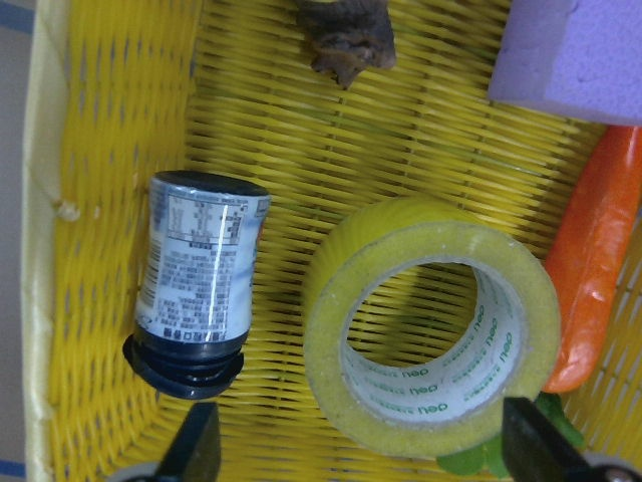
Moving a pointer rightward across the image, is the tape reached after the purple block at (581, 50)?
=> No.
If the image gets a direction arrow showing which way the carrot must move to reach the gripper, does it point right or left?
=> Left.
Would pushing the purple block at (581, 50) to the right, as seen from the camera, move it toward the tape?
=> No.
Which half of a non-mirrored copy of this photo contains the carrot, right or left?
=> Right.
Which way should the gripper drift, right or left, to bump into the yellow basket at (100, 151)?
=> Left.
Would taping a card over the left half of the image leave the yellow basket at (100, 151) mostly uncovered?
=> No.
